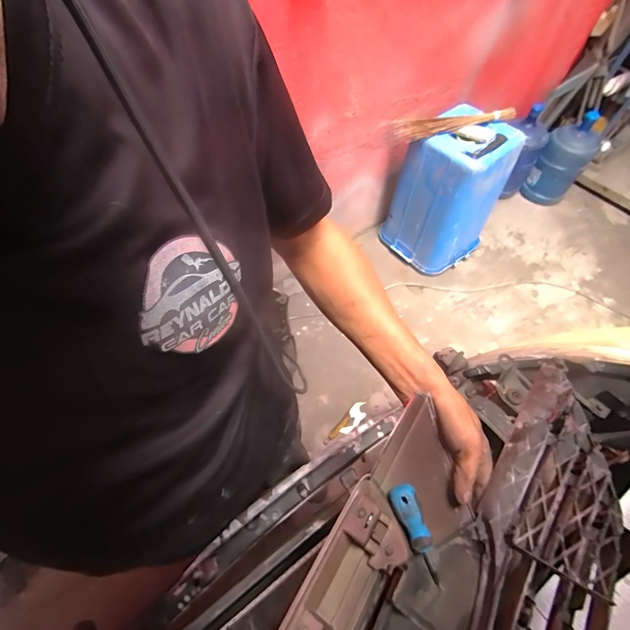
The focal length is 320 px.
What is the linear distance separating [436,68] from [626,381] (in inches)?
53.22

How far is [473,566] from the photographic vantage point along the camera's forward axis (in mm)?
332

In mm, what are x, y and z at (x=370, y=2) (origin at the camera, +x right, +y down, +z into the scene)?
(163, -927, 956)

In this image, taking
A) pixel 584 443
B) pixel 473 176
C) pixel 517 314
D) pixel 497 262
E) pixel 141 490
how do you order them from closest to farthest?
pixel 141 490 < pixel 584 443 < pixel 473 176 < pixel 517 314 < pixel 497 262

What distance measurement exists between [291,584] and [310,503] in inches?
30.03

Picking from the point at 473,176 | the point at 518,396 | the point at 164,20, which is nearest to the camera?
the point at 164,20

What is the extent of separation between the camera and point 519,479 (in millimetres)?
336

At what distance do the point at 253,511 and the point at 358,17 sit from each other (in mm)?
1357

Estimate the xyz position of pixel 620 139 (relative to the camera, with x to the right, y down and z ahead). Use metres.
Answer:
(1.747, -1.001, 1.841)

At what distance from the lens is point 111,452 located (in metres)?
0.227

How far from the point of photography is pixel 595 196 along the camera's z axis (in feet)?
6.116

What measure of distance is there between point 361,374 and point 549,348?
35.94 inches

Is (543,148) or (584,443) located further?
(543,148)

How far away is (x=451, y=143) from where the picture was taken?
127.2cm

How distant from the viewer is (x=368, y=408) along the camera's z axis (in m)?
1.324

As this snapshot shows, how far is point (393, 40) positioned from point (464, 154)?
0.465 m

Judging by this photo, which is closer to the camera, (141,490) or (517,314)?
(141,490)

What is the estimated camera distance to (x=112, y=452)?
0.745 feet

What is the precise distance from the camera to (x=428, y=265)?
1.658 m

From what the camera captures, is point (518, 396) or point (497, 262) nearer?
point (518, 396)

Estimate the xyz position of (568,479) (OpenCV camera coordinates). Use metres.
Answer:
(0.258, 0.167, 0.328)

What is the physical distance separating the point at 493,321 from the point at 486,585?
142.5cm

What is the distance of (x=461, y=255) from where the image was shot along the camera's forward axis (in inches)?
65.22
